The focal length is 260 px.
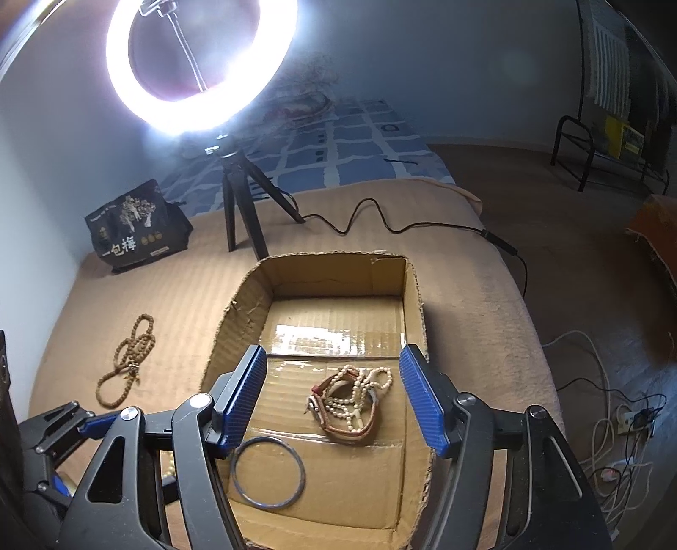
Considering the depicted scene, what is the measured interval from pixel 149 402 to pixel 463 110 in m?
1.83

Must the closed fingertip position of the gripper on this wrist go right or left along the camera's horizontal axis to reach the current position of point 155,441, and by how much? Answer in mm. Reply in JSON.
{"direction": "left", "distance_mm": 58}

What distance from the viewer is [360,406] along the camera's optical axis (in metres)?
0.21

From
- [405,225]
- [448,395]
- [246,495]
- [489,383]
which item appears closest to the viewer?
[448,395]

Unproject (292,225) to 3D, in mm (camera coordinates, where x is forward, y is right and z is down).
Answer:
(424, -68, -92)

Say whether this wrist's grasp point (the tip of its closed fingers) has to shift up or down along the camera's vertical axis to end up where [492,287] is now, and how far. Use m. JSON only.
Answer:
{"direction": "up", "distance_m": 0.028}

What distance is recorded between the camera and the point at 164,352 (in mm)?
290

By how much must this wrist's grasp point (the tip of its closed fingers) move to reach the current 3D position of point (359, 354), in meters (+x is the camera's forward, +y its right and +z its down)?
(0.117, 0.025, 0.035)

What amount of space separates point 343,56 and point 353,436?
1588 mm

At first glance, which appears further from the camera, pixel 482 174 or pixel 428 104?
pixel 428 104

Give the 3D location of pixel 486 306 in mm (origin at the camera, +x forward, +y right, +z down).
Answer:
(263, 178, 30)

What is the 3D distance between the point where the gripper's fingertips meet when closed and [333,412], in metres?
0.11

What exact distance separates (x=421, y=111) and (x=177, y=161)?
1356mm

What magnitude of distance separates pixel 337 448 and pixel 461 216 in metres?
0.37

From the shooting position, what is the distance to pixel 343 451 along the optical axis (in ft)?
0.61

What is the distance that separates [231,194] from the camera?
1.084 feet

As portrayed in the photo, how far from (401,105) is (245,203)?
4.622 feet

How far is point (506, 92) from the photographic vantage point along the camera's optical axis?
101.4cm

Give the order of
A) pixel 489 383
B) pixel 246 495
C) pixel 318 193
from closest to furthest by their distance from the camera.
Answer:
1. pixel 246 495
2. pixel 489 383
3. pixel 318 193

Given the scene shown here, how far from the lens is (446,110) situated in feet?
3.99

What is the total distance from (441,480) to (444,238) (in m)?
0.30

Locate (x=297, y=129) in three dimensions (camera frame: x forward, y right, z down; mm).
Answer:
(886, -141, -592)

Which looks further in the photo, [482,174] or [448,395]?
[482,174]

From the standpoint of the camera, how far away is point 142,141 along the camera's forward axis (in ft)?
2.38

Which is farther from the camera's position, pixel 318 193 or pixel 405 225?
pixel 318 193

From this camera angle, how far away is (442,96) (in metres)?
1.15

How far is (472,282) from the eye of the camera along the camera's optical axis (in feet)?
0.95
